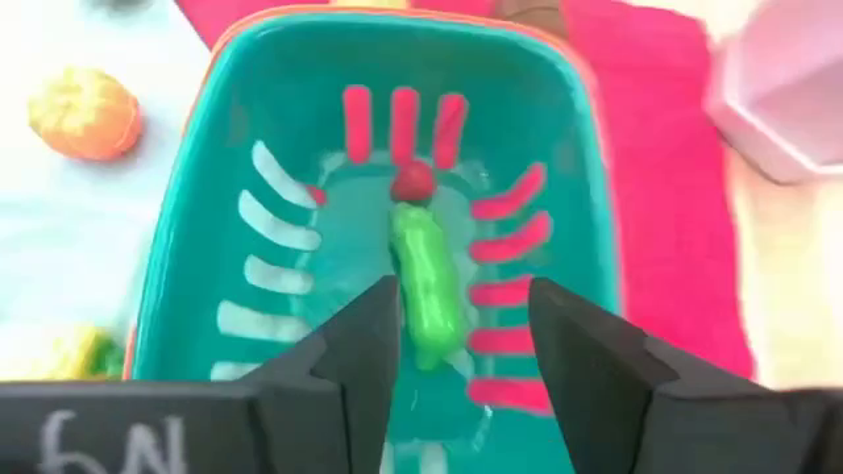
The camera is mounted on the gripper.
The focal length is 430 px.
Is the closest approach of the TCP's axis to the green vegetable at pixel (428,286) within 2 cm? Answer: no
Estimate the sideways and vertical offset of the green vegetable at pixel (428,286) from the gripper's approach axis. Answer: left: 0.6 cm, down: 4.7 cm
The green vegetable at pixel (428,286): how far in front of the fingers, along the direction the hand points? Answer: 10.2 cm
